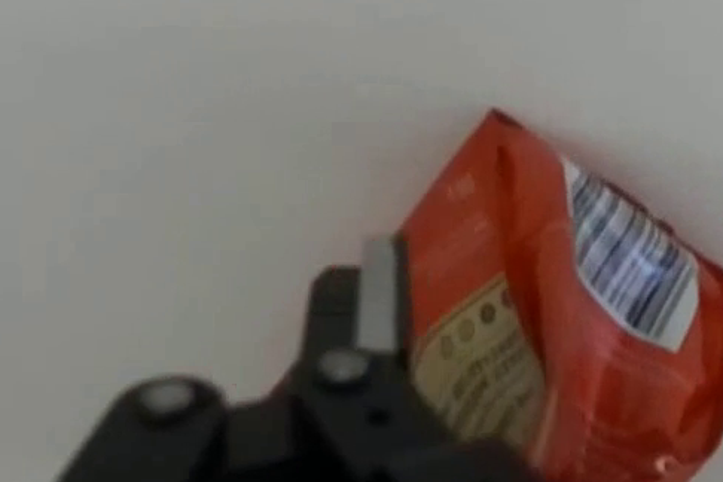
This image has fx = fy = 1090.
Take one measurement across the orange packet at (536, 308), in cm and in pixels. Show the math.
Physical size ≈ 7.6 cm
Endpoints: (408, 218), (721, 439)
Size in the image = √((721 − 408)² + (439 − 218)²) = 383 px
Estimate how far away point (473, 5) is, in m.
0.223
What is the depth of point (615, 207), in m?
0.215
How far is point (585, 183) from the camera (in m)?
0.214
